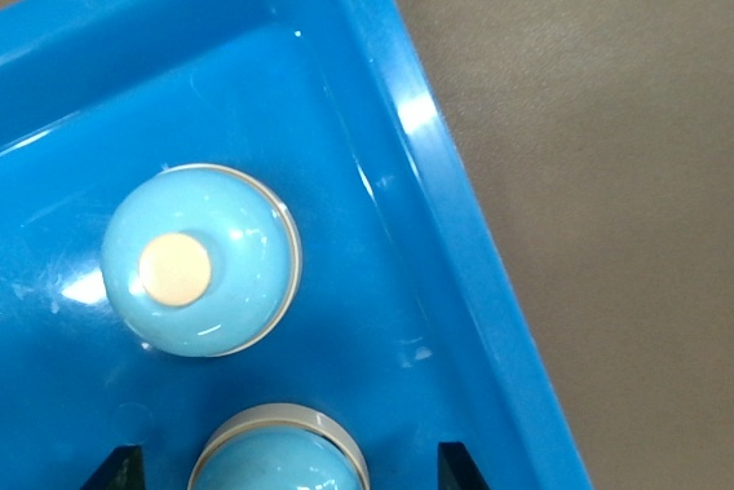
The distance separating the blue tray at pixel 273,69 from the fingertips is 129 mm.
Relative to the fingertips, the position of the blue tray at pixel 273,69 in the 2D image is higher.
